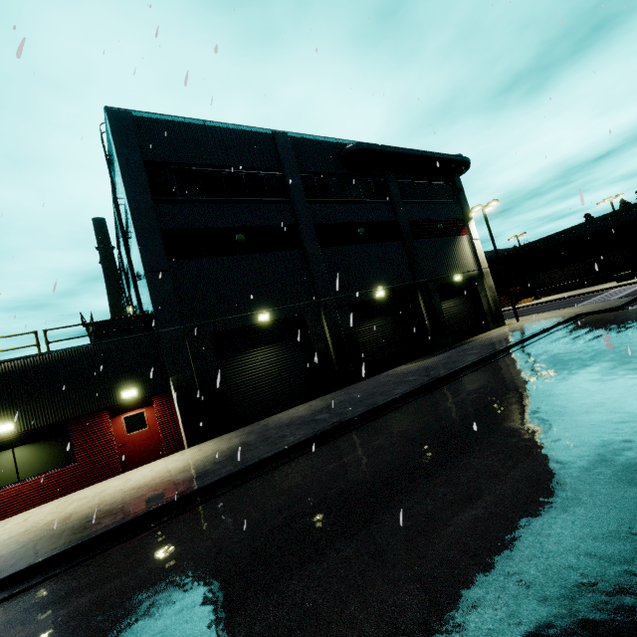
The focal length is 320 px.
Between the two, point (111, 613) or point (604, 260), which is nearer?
point (111, 613)

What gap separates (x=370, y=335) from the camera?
19375mm

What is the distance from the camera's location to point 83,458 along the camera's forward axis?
11297mm

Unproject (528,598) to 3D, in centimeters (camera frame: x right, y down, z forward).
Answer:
(213, 285, 324)

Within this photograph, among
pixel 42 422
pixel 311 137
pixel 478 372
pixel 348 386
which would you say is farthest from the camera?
pixel 311 137

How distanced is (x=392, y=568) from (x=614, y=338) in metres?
14.3

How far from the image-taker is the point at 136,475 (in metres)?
10.9

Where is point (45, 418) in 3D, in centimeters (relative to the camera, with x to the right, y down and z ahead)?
(-944, 345, 1100)

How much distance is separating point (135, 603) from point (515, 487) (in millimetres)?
6107

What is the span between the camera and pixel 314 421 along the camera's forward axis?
38.3 ft

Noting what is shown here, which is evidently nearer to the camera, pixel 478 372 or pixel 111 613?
pixel 111 613

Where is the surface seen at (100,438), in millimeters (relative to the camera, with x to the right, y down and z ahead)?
(-7985, 4383, 11641)

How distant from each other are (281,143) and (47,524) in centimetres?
1887

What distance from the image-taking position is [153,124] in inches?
586

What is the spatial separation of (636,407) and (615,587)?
5.18 m

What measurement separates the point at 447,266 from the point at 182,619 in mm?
24171

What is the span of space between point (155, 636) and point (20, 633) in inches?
104

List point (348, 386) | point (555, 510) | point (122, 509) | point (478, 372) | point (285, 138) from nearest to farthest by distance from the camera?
point (555, 510) → point (122, 509) → point (478, 372) → point (348, 386) → point (285, 138)

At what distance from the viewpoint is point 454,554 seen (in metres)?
4.06

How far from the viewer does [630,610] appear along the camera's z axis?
288cm

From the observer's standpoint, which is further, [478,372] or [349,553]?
[478,372]

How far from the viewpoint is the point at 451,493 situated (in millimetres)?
5406

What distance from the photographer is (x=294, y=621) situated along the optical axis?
372 centimetres
